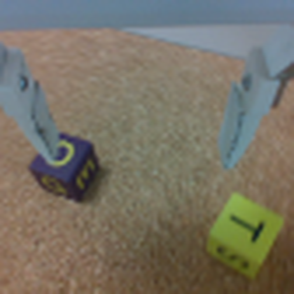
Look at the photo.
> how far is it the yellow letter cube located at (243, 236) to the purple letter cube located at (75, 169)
12.3 centimetres
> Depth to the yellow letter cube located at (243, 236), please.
22.6 centimetres
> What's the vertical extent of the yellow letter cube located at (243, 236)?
3.4 centimetres
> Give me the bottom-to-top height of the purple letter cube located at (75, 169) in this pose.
3.5 centimetres
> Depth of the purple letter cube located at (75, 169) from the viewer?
26.3 centimetres
